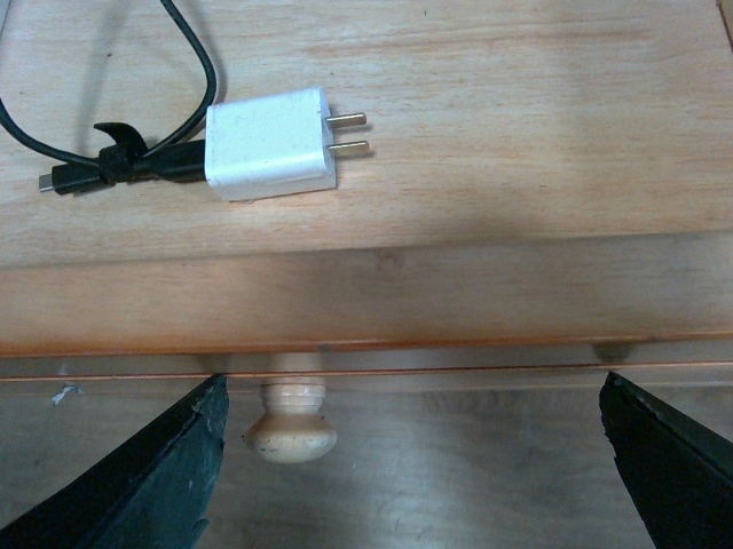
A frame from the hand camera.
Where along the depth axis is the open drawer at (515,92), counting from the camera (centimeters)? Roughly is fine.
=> 17 centimeters.
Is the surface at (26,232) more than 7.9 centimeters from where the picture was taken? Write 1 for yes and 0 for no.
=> 1
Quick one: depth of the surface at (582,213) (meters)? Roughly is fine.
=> 0.16 meters.
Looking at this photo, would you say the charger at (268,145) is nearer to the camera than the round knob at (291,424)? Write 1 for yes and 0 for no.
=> 0
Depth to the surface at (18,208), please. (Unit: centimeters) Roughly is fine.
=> 18 centimeters.
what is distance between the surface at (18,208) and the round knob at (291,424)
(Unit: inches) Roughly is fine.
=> 6 inches.
